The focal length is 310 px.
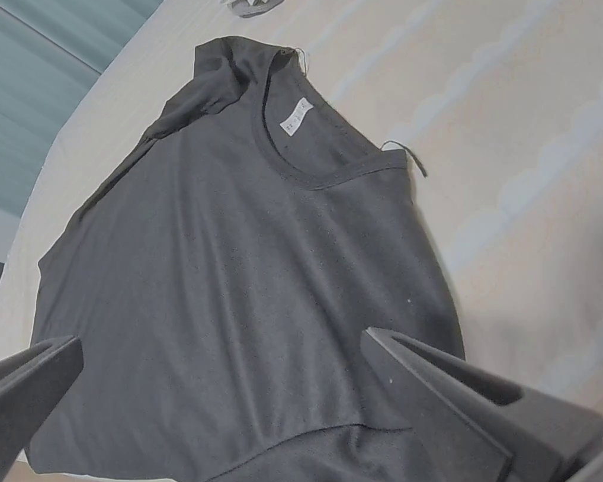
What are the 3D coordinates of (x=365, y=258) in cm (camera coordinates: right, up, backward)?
(3.5, -1.0, -17.3)

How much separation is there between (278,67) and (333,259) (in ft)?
0.681

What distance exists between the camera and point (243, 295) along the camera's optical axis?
0.689ft

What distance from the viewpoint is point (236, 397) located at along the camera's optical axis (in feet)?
0.603

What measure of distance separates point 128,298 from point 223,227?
0.138m

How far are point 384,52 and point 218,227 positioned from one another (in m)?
0.196

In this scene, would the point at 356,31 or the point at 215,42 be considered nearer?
the point at 356,31

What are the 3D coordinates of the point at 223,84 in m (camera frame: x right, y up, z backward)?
(-0.079, 0.169, -0.298)

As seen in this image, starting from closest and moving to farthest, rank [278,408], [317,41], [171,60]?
1. [278,408]
2. [317,41]
3. [171,60]

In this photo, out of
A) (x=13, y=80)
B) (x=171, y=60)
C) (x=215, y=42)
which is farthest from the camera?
(x=13, y=80)

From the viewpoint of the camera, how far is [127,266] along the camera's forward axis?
30.6 centimetres

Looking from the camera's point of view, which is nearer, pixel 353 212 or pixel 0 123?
pixel 353 212

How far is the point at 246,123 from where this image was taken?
279 millimetres

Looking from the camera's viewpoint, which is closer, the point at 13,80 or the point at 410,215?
the point at 410,215

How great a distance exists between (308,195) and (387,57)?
12.6 centimetres

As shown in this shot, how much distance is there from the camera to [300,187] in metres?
0.217

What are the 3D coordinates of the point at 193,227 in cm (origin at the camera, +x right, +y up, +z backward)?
(-9.6, 1.0, -26.5)

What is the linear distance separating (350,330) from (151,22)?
124.3 centimetres

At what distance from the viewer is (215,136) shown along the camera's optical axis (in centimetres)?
29.7

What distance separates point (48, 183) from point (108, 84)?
0.424 metres

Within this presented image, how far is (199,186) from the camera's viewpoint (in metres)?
0.283

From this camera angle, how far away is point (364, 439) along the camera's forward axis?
141 mm

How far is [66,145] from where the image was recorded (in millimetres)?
870
